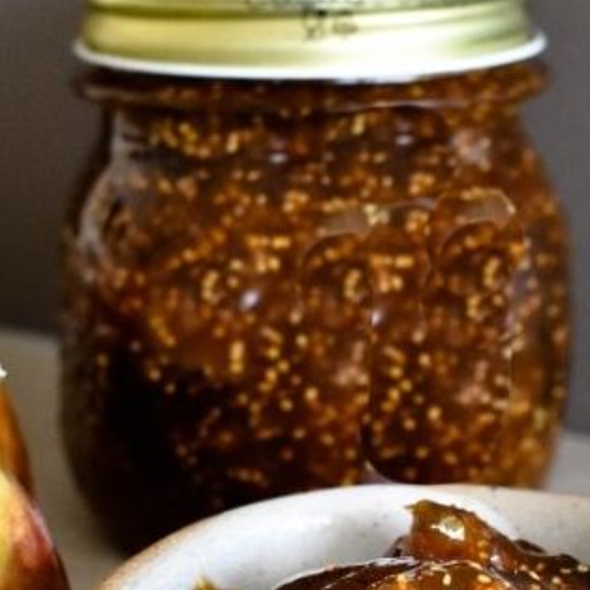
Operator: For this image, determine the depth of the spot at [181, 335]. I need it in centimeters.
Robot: 52.7 centimeters
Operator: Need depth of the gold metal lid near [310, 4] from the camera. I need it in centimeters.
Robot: 51.3 centimeters
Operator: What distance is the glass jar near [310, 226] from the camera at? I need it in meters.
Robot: 0.519 meters
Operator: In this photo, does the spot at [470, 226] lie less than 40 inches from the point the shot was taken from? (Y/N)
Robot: Y
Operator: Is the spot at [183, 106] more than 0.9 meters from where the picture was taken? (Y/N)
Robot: N
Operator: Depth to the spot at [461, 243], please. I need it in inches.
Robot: 20.8 inches
